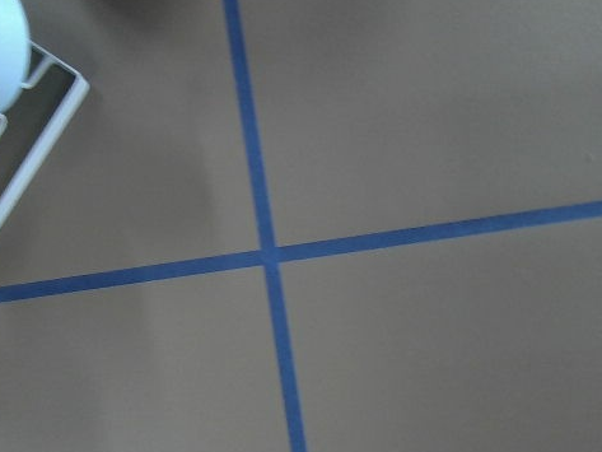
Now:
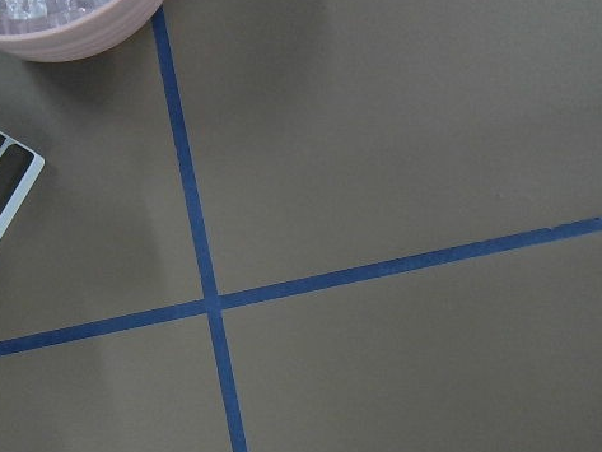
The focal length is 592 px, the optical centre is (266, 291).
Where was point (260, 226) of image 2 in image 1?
[326, 172]
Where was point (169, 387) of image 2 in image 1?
[218, 343]
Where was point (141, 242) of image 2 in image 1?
[194, 183]
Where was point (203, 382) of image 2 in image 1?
[254, 339]
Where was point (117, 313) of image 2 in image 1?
[164, 259]
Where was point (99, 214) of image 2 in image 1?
[149, 149]
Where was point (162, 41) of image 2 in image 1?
out of view
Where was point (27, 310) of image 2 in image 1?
[64, 249]
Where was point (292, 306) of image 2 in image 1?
[356, 262]
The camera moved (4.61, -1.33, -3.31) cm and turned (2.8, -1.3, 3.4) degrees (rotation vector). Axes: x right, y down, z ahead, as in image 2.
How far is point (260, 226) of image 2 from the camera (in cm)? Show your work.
Same point in image 1: (326, 172)
Lens distortion: small
Without the rotation = (326, 172) rotated by (-2.8, 1.3, -3.4) degrees = (333, 198)
Shift in x = 333 - 260 = 73 px
Pixels from centre = 333 - 266 = 67 px
Depth = (focal length * move right - pixels from centre * move ahead) / shift = (592 * 4.61 - 67 * (-3.31)) / 73 = (2729.12 - (-221.77)) / 73 = 2950.89 / 73 = 40.4 cm
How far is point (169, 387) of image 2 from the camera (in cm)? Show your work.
Same point in image 1: (218, 343)
Lens distortion: small
Without the rotation = (218, 343) rotated by (-2.8, 1.3, -3.4) degrees = (235, 375)
Shift in x = 235 - 169 = 66 px
Pixels from centre = 235 - 266 = -31 px
Depth = (focal length * move right - pixels from centre * move ahead) / shift = (592 * 4.61 - (-31) * (-3.31)) / 66 = (2729.12 - 102.61) / 66 = 2626.51 / 66 = 39.8 cm
